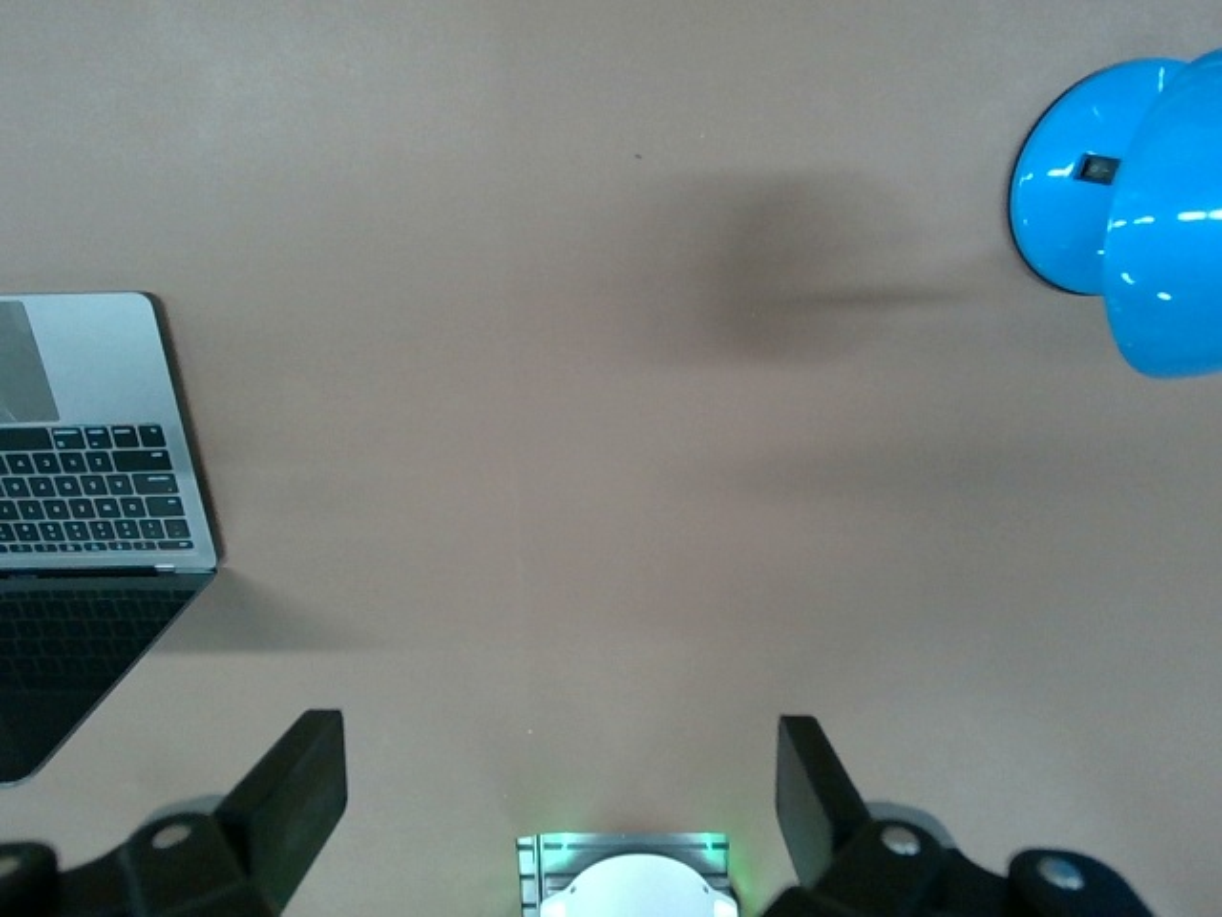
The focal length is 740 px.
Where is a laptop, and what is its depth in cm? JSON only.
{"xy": [107, 545], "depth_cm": 55.9}
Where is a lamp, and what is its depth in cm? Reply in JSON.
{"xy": [1117, 253], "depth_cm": 26.0}
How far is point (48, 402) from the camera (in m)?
0.516
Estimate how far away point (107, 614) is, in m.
0.520
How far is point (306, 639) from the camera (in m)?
0.600
